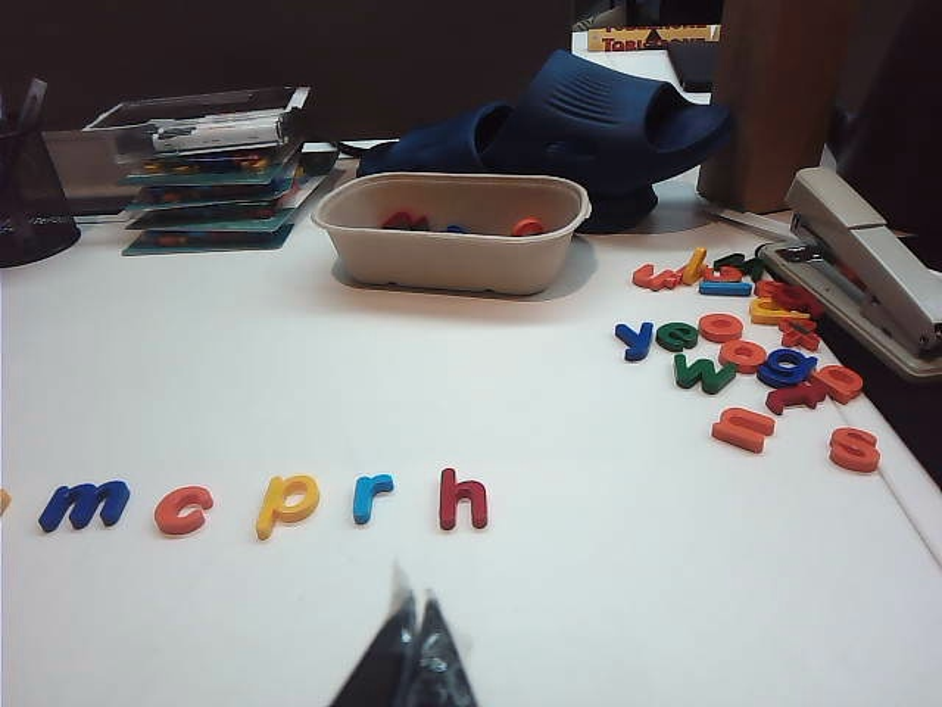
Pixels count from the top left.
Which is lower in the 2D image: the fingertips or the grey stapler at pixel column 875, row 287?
the fingertips
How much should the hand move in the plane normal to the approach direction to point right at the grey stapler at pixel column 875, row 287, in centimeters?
22.1 right, 8.2 down
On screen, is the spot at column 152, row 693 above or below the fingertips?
below
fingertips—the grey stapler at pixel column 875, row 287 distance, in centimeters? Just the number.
36.3
